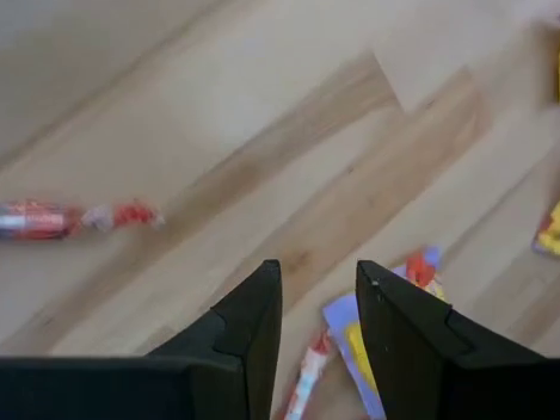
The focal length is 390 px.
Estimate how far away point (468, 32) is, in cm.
21.5
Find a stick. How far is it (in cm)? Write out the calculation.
Location: (19, 220)
Endpoints: (30, 201), (31, 239)
Size in pixels = √((31 - 30)² + (239 - 201)²) = 38 px
Actual size ≈ 1.6 cm
Distance from the camera = focal length × actual size / size in pixels = 390 × 1.6 / 38 = 16.4 cm
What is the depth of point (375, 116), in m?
0.206
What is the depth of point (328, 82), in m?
0.193
